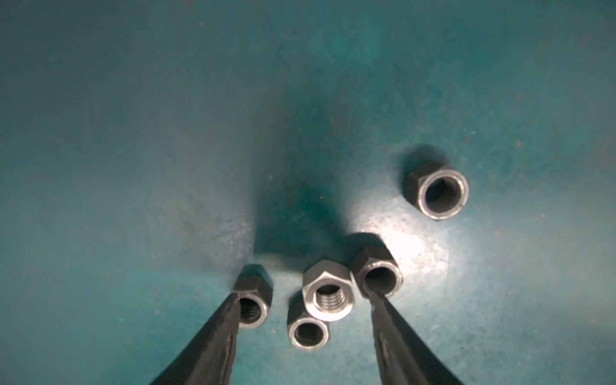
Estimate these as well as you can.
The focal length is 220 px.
For the gripper to line itself up with the silver nut seen at x=328, y=289, does it need to move left or right?
Right
Please determine whether the black nut seen at x=308, y=331 exceeds 50 millimeters in straight-line distance from the gripper's fingertips. Write 1 for yes and 0 for no.
0
